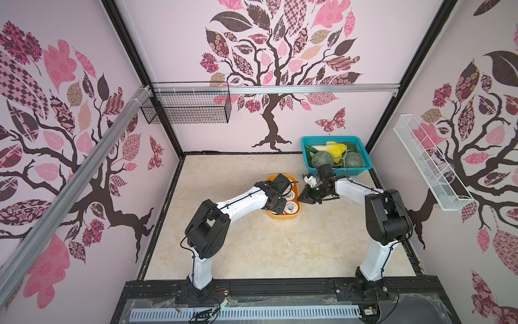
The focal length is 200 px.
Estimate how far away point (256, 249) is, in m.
0.864
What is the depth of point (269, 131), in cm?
118.4
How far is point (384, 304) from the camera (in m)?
0.728
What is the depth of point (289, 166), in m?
1.170
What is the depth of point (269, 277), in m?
0.790
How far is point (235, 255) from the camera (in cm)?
84.6
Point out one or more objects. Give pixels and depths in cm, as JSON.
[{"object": "teal plastic basket", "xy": [307, 140], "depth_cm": 118.3}, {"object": "white slotted cable duct", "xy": [306, 312], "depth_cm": 71.6}, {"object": "black base rail", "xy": [399, 301], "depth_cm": 72.8}]
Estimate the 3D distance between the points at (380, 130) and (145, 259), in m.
1.374
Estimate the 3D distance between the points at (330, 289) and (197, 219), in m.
0.604
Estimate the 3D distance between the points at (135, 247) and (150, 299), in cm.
23.1
